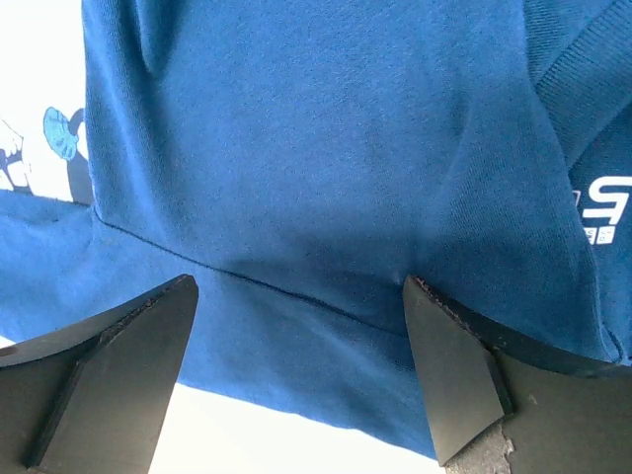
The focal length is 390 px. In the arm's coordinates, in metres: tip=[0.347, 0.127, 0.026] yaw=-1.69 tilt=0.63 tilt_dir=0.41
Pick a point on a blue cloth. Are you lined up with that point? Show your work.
Blue cloth: pixel (303, 153)
Spot straight below the gripper: (304, 281)
Gap right in the image ≈ 0.000 m
Gap up in the image ≈ 0.050 m
Image right, in the arm's axes = (cos(yaw), sin(yaw)) = (cos(-1.69), sin(-1.69)) = (-0.119, -0.993)
Image up, in the arm's axes = (-sin(yaw), cos(yaw)) = (0.993, -0.119)
Move = gap right · image right + gap up · image up = 0.000 · (-0.119, -0.993) + 0.050 · (0.993, -0.119) = (0.050, -0.006) m
Goal = tip + move = (0.347, 0.127) + (0.050, -0.006) = (0.397, 0.121) m
Length of the move = √(0.050² + (-0.006)²) = 0.050 m
Lined up (within 0.02 m)? 0.050 ≥ 0.02, so no
